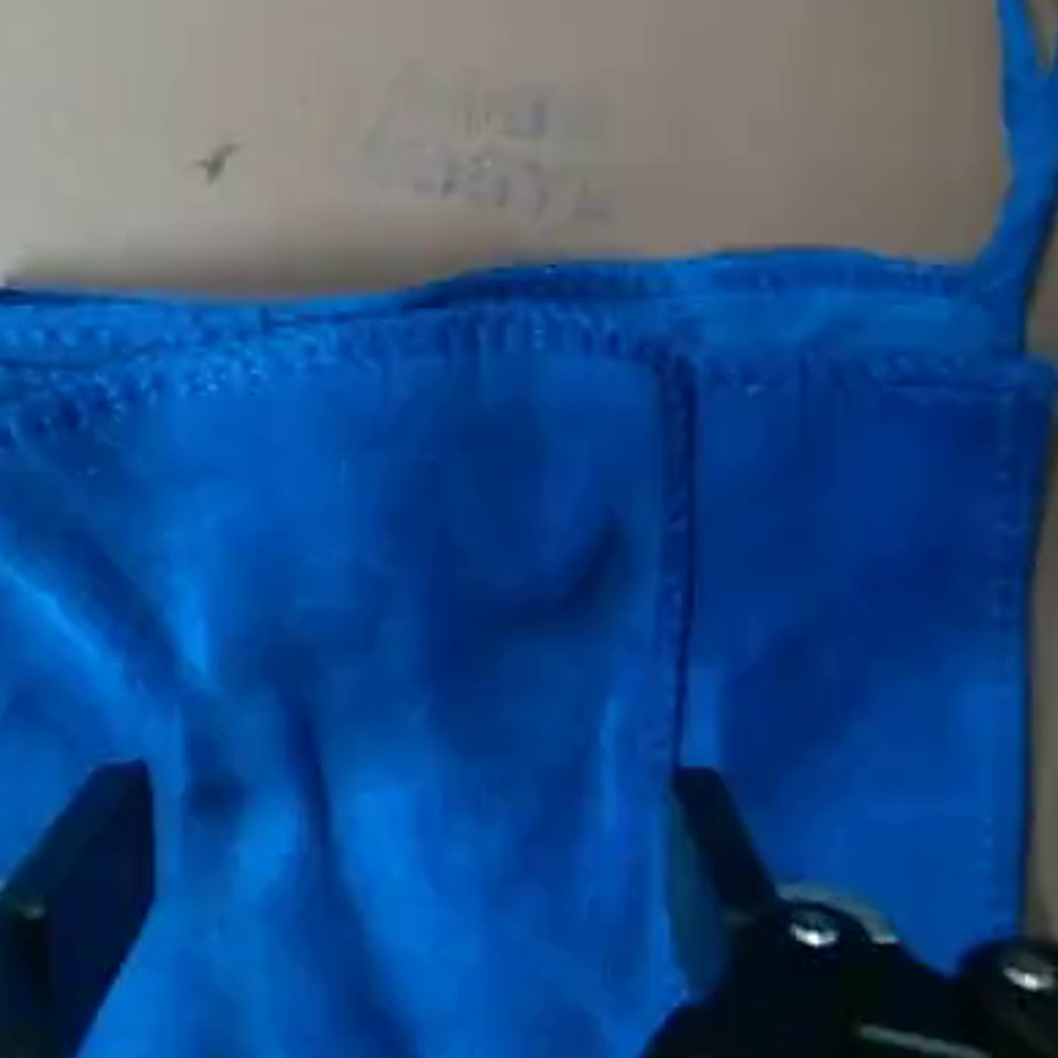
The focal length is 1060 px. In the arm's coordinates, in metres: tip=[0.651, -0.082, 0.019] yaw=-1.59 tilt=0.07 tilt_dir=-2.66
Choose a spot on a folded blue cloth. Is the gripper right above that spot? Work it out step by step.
Folded blue cloth: pixel (413, 584)
Spot straight below the gripper: (414, 791)
Gap right in the picture ≈ 0.000 m
Gap up in the picture ≈ 0.034 m
Picture right, in the arm's axes = (cos(yaw), sin(yaw)) = (cos(-1.59), sin(-1.59)) = (-0.019, -1.000)
Picture up, in the arm's axes = (-sin(yaw), cos(yaw)) = (1.000, -0.019)
Move = gap right * picture right + gap up * picture up = 0.000 * (-0.019, -1.000) + 0.034 * (1.000, -0.019) = (0.034, -0.001) m
New position = tip + move = (0.651, -0.082) + (0.034, -0.001) = (0.685, -0.083) m
Distance to move = sqrt(0.034^2 + (-0.001)^2) = 0.034 m
Lined up (within 0.02 m)? 0.034 >= 0.02, so no
